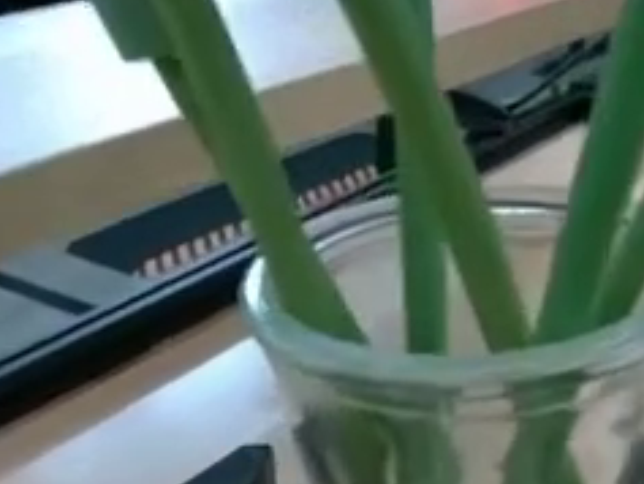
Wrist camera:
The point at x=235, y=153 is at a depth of 86 mm.
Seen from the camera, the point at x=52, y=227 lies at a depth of 123 mm.
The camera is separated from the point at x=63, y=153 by 124 mm.
